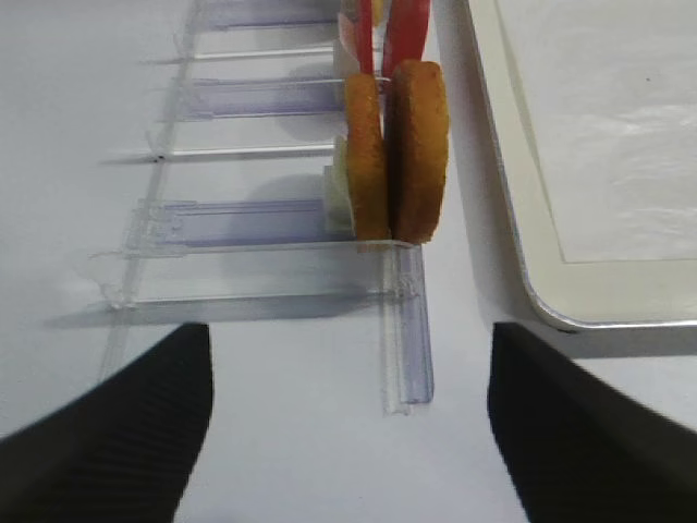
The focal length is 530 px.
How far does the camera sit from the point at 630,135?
0.374 m

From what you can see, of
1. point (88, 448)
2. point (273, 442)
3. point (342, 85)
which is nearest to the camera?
point (88, 448)

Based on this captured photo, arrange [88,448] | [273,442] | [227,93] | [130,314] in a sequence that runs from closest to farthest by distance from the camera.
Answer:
[88,448]
[273,442]
[130,314]
[227,93]

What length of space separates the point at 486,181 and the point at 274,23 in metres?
0.242

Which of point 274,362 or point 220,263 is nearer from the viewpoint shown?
point 274,362

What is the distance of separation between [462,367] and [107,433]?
9.55 inches

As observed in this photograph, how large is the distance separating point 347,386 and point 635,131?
26.8cm

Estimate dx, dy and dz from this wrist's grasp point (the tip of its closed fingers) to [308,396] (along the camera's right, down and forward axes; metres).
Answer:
(-0.023, 0.058, 0.167)

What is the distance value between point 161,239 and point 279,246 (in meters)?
0.078

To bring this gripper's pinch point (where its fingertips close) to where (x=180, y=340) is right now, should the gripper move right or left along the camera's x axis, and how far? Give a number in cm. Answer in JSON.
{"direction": "left", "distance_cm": 3.4}

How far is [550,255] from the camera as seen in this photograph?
12.80 inches

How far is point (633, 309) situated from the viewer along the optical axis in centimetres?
30.4

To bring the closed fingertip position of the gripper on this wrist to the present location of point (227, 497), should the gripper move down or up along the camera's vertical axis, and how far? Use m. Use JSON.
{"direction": "down", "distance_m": 0.100}

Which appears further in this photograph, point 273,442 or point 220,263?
point 220,263

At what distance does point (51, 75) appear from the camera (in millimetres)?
445

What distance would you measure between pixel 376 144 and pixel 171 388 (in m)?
0.184

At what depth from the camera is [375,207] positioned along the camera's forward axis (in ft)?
0.879

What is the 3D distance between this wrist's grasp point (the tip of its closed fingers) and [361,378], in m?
0.178

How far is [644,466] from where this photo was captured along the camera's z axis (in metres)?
0.064

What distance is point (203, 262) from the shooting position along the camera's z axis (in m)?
0.337

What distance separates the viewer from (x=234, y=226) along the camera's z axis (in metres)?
0.351

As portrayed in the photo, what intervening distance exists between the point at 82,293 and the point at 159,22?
27.0cm

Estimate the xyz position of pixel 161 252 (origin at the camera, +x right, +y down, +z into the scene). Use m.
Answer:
(-0.120, 0.010, 0.342)

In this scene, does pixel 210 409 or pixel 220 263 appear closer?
pixel 210 409

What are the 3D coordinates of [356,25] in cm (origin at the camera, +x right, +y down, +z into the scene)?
(0.4, -14.2, 36.1)

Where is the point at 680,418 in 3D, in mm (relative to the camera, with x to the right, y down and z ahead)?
(167, 93, 273)

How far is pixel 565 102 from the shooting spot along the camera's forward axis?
0.395 meters
